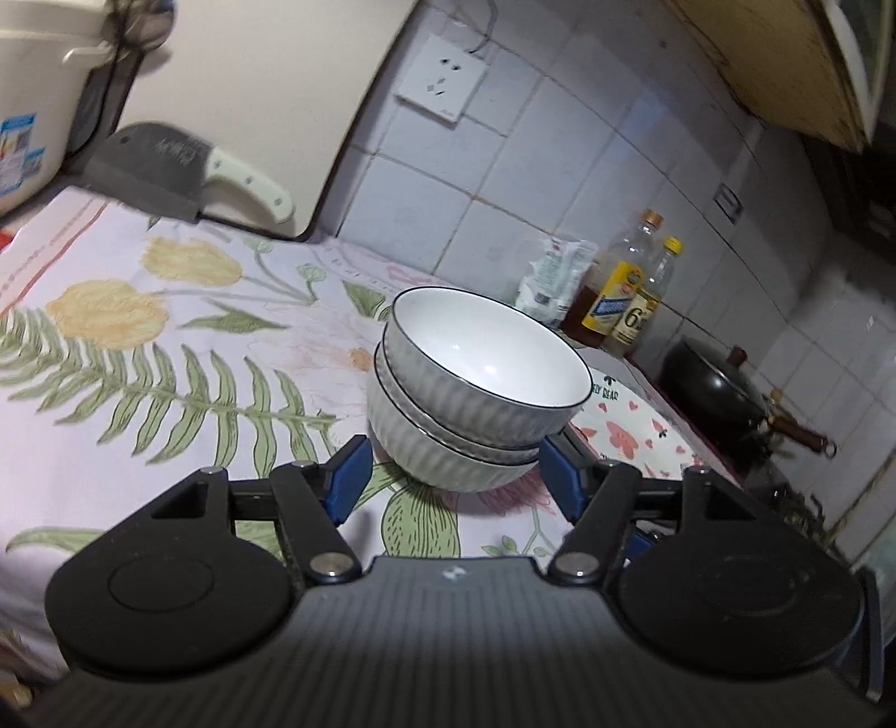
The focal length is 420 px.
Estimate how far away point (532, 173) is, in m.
0.551
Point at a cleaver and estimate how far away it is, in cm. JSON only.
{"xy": [157, 168], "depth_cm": 32.2}
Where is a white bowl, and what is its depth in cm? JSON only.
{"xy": [496, 377], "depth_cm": 26.3}
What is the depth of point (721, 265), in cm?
79.8
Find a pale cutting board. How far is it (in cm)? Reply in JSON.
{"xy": [272, 82], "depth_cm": 34.6}
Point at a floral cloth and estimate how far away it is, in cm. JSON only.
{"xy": [160, 350], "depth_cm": 21.6}
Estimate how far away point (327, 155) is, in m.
0.409
